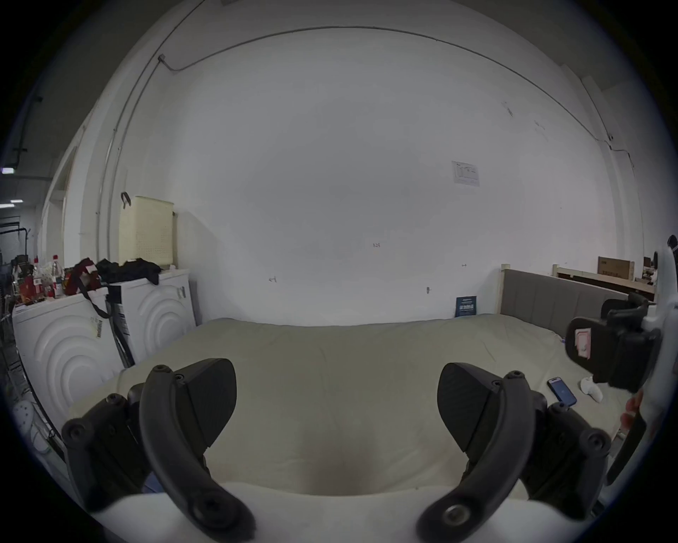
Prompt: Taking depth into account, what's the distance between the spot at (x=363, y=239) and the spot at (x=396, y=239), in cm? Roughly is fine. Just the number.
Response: 20

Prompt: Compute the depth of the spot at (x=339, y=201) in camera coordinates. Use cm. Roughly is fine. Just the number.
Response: 115

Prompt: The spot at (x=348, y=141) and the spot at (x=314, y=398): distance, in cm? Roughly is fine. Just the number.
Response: 135

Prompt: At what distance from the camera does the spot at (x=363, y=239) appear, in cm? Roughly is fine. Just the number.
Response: 117

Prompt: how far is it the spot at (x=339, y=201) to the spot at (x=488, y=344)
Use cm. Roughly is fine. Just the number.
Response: 111

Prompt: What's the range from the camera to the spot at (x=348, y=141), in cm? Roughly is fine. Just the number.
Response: 111

